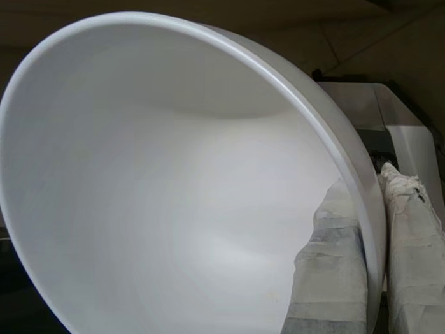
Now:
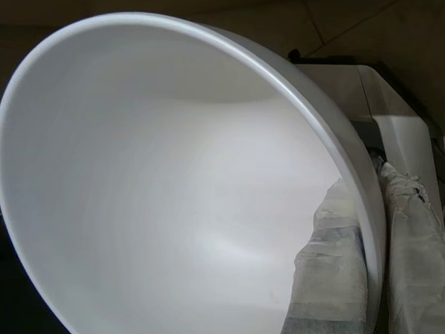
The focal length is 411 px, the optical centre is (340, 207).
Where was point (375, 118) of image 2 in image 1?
[388, 127]
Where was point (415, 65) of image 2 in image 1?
[419, 82]
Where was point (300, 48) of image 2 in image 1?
[321, 68]
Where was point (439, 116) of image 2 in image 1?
[441, 126]
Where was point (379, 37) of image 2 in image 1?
[388, 58]
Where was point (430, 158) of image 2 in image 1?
[434, 161]
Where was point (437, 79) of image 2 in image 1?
[438, 94]
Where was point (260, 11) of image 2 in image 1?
[283, 35]
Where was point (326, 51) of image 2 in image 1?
[341, 70]
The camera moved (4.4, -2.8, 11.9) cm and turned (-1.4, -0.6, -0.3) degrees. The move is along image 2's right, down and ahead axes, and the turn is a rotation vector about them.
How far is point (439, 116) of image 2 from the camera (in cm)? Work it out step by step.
Same point in image 1: (441, 126)
Lens distortion: small
With the camera's turn undone = (441, 126) rotated by (1.4, 0.6, 0.3) degrees = (447, 116)
Parallax in x = 447 − 439 = 8 px, too small to triangulate
Depth by eye ≈ 84.8 cm
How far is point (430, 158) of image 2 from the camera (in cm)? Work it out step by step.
Same point in image 1: (434, 161)
Lens distortion: small
With the camera's turn undone = (434, 161) rotated by (1.4, 0.6, 0.3) degrees = (439, 151)
Parallax in x = 439 − 430 = 9 px, too small to triangulate
Depth by eye ≈ 72.3 cm
